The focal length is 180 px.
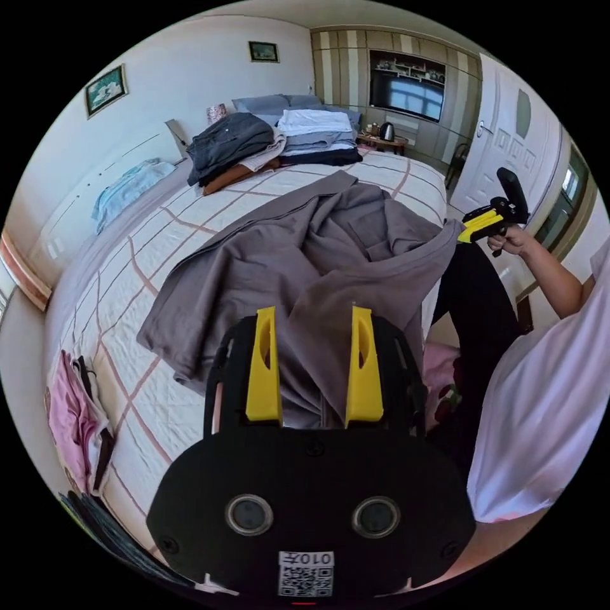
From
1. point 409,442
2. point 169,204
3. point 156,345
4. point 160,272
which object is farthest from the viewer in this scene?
point 169,204

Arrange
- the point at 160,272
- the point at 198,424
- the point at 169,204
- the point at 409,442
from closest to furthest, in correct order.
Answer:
the point at 409,442
the point at 198,424
the point at 160,272
the point at 169,204

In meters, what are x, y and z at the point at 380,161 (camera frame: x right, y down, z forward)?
(0.294, -0.601, 0.527)

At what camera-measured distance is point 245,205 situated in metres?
0.410

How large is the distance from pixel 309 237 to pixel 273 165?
18.38 inches

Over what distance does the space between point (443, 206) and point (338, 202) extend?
0.414 m

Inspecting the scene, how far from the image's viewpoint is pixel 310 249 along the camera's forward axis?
0.289 meters

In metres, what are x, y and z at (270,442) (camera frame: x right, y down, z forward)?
(-0.012, 0.042, 0.047)

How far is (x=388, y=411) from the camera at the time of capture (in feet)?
0.199

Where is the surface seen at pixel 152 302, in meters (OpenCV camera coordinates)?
(-0.317, -0.019, 0.283)

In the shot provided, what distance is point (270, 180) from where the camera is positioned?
19.07 inches

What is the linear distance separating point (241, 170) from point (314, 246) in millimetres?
472

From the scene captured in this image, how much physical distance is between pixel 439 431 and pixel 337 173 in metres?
0.725

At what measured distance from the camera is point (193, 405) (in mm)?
190

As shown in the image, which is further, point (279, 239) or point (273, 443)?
point (279, 239)

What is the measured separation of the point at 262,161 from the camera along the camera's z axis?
1.521 feet

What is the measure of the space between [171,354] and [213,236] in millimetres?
254

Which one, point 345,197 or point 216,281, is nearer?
point 216,281

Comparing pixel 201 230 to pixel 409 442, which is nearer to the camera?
pixel 409 442

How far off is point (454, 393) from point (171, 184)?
1545mm

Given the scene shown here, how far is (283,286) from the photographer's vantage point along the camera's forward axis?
25.5 centimetres

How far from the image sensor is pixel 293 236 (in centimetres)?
29.6

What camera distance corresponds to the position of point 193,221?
1.340ft
